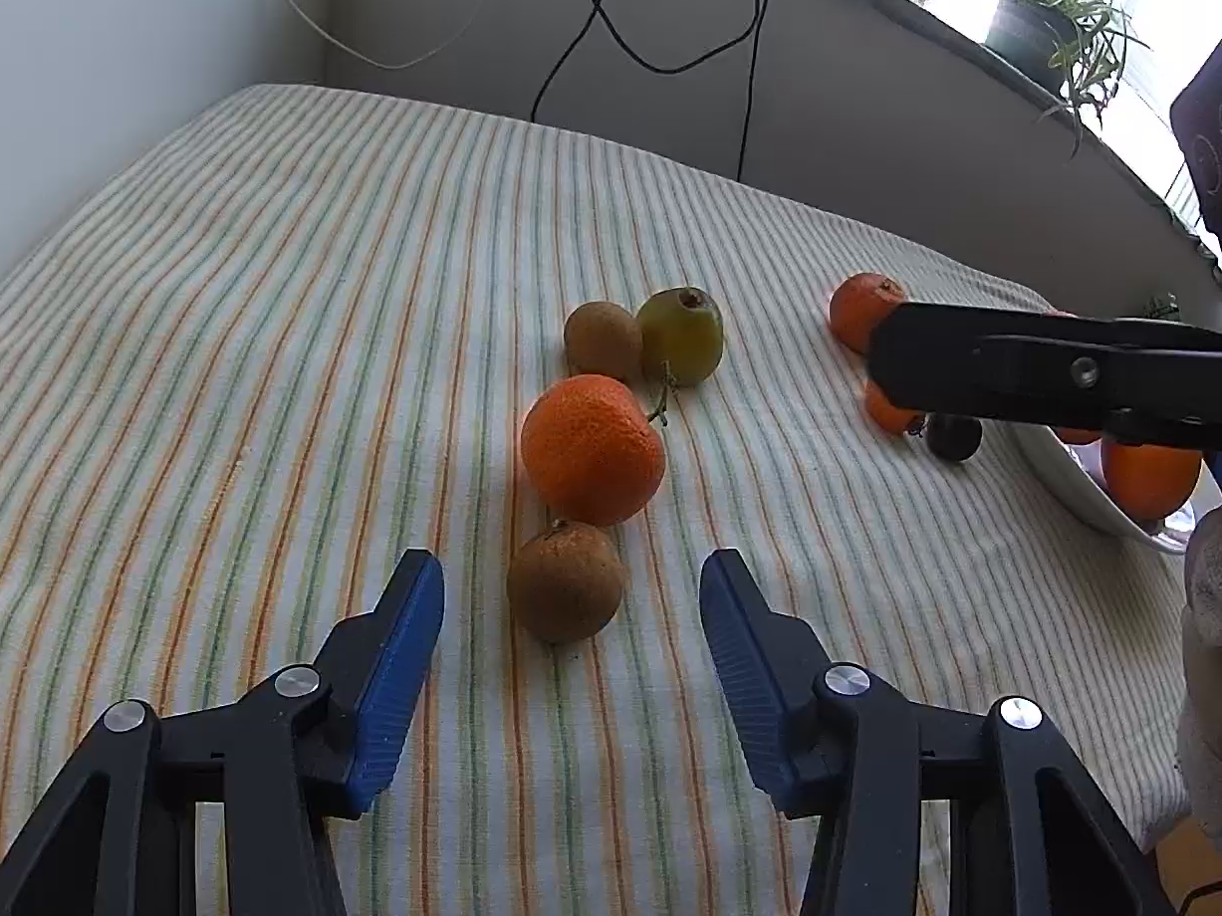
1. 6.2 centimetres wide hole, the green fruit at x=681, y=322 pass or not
yes
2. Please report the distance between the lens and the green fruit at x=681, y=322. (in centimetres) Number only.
20.0
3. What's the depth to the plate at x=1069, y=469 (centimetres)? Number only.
20.3
